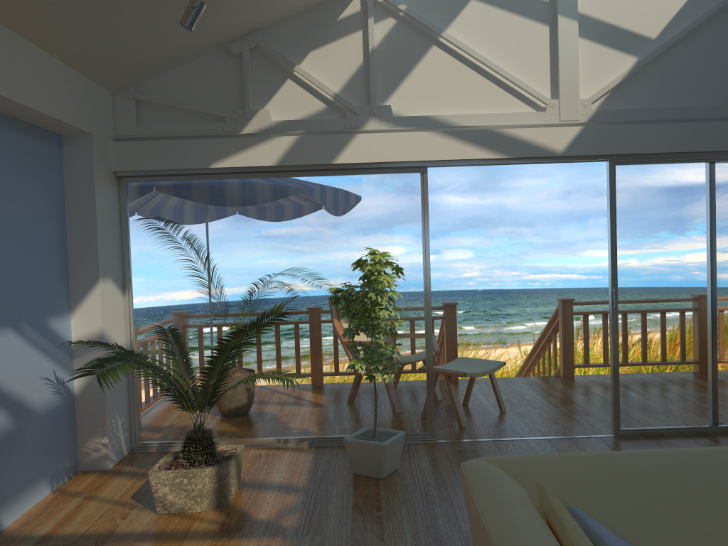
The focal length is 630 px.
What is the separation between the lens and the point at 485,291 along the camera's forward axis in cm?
1108

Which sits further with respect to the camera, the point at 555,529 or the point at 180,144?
the point at 180,144

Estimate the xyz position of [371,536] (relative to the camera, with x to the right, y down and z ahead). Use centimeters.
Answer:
(4, 128, 307)

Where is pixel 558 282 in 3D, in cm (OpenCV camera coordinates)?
(336, 17, 1090)

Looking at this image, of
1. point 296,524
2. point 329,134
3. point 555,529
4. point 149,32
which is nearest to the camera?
point 555,529

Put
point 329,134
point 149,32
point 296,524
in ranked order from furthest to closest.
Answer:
point 329,134, point 149,32, point 296,524

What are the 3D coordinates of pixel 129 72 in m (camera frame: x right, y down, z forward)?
(-1.57, -1.34, 4.22)

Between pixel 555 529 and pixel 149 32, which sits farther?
pixel 149 32

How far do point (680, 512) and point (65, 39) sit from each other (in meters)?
3.65

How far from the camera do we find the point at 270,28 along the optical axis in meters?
4.45

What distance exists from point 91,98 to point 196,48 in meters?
0.77

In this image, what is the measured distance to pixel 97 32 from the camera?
3.53 meters

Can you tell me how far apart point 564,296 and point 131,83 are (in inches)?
331

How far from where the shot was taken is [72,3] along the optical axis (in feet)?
10.3

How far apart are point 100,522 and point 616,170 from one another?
394 centimetres

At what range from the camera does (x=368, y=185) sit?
4508 mm

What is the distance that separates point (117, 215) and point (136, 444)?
1.65 metres

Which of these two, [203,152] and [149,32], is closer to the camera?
[149,32]

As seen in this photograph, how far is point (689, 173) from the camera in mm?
4455

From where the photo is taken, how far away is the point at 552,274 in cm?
1092

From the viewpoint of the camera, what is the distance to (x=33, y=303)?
3.66 metres

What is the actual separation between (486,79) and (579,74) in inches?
25.0

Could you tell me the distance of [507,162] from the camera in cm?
442
